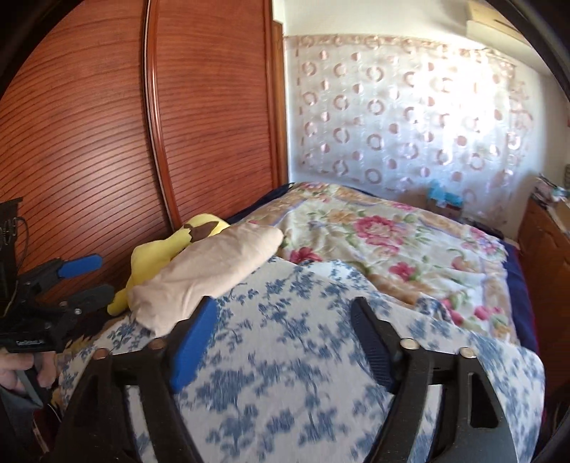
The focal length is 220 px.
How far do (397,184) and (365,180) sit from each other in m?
0.30

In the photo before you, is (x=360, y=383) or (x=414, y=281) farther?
(x=414, y=281)

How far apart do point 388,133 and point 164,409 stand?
1.97 metres

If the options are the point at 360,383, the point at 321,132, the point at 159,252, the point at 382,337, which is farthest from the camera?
the point at 321,132

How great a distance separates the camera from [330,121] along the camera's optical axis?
1.75 metres

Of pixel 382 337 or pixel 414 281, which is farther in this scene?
pixel 414 281

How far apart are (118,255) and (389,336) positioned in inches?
34.63

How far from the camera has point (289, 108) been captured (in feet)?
6.20

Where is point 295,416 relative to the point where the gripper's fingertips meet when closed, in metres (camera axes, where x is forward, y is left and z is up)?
(0.046, -0.011, -0.139)

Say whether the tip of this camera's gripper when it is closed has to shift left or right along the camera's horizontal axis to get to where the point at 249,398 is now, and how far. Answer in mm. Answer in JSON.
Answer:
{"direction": "left", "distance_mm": 38}

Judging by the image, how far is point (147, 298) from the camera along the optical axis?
308mm

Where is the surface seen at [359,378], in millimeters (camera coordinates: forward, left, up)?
(204, -86, -150)

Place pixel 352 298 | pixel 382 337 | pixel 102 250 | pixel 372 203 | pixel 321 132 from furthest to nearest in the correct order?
1. pixel 321 132
2. pixel 372 203
3. pixel 102 250
4. pixel 352 298
5. pixel 382 337

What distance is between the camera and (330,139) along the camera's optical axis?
1.83m

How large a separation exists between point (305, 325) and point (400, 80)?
1901mm

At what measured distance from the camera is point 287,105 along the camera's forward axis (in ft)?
6.17

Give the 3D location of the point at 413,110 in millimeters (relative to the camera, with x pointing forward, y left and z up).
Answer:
(1280, -1029, 1056)

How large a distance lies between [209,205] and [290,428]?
3.057 feet

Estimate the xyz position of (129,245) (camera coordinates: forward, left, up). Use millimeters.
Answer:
(694, 583, -5)

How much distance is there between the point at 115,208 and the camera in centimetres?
61.0

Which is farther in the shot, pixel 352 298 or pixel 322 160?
pixel 322 160

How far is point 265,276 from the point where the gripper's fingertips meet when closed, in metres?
0.23

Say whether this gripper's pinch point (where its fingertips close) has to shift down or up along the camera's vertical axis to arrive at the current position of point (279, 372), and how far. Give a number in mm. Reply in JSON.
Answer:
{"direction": "down", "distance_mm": 110}

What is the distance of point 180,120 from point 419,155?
1.70 meters

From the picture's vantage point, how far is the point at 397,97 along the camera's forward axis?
1300mm

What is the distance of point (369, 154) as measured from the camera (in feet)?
5.57

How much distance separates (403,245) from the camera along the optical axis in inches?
33.41
